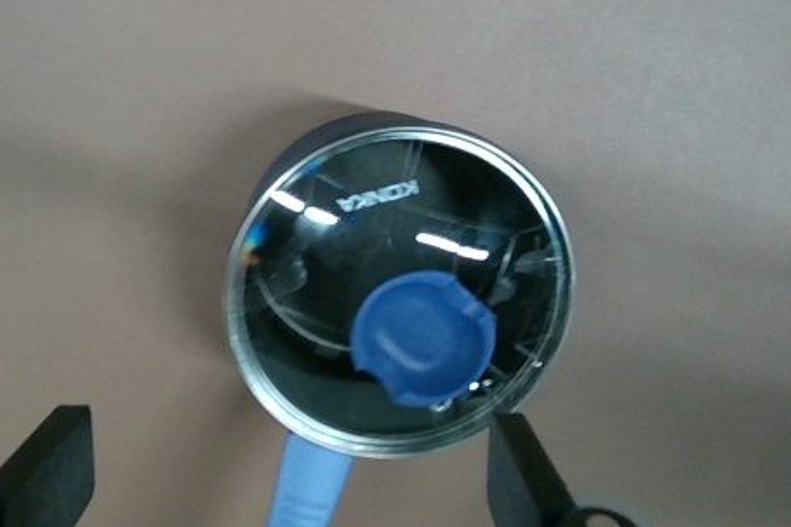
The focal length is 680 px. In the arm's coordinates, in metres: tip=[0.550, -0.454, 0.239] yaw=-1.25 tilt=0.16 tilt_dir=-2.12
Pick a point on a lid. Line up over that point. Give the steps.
Lid: at (416, 336)
Where the gripper would land: (276, 243)
Gap right in the image ≈ 0.058 m
Gap up in the image ≈ -0.025 m
Image right, in the arm's axes = (cos(yaw), sin(yaw)) = (cos(-1.25), sin(-1.25)) = (0.315, -0.949)
Image up, in the arm's axes = (-sin(yaw), cos(yaw)) = (0.949, 0.315)
Move = gap right × image right + gap up × image up = 0.058 × (0.315, -0.949) + (-0.025) × (0.949, 0.315) = (-0.005, -0.063) m
Target = tip + move = (0.550, -0.454) + (-0.005, -0.063) = (0.545, -0.517) m
Length of the move = √((-0.005)² + (-0.063)²) = 0.063 m
Already lined up (within 0.02 m)? 0.063 ≥ 0.02, so no
